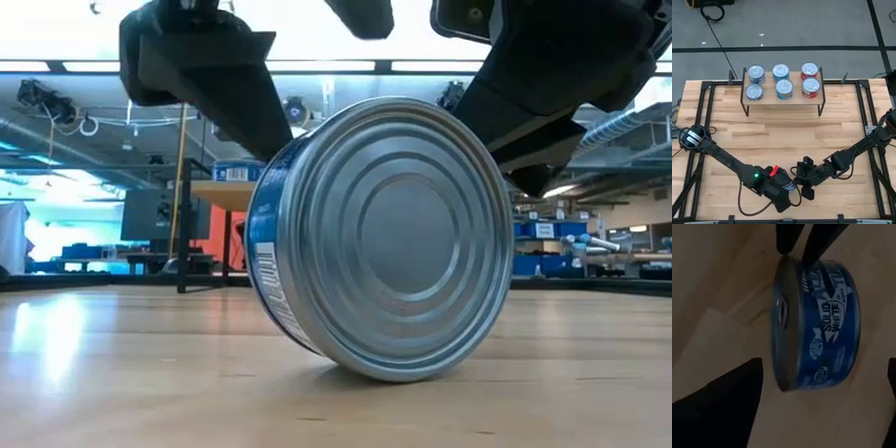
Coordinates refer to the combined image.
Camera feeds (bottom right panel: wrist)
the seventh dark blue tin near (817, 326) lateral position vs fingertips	0.6 cm left
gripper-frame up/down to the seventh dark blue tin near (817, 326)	2.2 cm up
